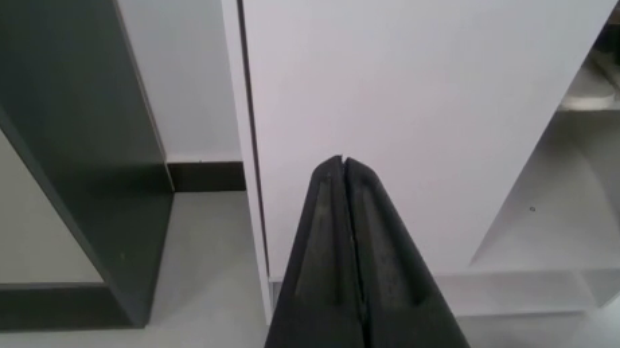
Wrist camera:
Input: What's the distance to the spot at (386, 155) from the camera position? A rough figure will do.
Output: 15 in
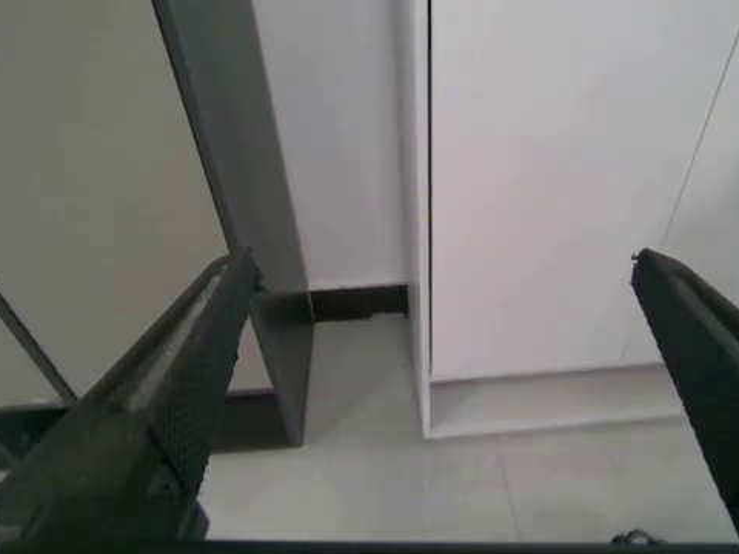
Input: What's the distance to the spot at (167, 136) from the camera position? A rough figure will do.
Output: 17 in
